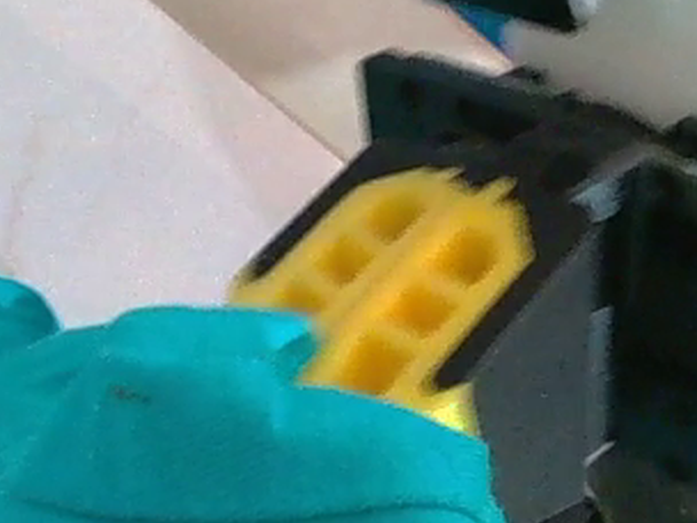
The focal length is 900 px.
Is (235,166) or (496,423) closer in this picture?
(496,423)

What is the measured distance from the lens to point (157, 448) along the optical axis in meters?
0.085

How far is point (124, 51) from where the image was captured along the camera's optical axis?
0.618m

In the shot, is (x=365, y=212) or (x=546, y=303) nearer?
(x=546, y=303)

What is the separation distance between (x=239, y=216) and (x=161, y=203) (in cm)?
5.2

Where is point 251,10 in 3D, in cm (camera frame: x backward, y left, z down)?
(-70.7, 7.2, -19.2)

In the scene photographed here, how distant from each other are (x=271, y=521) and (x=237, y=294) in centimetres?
7.7

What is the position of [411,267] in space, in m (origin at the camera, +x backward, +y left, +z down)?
(-0.138, -0.010, 0.001)

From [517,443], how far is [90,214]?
1.327ft

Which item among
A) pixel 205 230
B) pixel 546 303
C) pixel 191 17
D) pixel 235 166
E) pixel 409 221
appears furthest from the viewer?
pixel 191 17

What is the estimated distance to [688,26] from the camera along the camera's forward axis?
0.145 meters

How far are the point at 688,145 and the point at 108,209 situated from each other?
40.9cm

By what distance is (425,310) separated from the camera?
136mm

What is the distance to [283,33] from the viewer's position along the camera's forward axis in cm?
70.8

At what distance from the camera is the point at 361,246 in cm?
14.9

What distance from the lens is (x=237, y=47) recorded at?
0.724 metres

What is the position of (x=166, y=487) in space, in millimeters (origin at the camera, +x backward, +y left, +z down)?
(-83, 16, 20)

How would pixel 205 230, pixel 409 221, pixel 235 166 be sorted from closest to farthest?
pixel 409 221
pixel 205 230
pixel 235 166

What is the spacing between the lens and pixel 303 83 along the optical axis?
723mm

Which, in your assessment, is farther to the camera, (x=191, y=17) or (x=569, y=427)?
(x=191, y=17)

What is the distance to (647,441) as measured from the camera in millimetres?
169

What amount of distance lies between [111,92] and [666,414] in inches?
19.06
